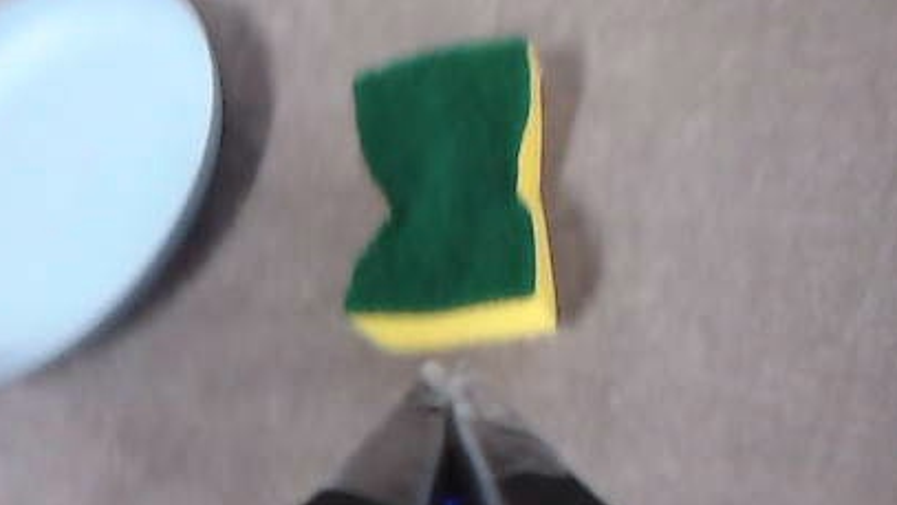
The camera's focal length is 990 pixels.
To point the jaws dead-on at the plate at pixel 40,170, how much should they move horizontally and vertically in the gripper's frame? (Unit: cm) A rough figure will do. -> left 18 cm, then down 7 cm
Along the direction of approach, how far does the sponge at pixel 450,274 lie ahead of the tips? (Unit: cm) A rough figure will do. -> 17 cm
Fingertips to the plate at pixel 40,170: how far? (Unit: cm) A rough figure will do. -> 37 cm
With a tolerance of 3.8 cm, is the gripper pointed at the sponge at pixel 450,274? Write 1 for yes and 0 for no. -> 0
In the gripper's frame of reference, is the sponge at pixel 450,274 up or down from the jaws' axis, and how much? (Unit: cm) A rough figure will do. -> down 6 cm
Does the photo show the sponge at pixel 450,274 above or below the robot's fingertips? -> above
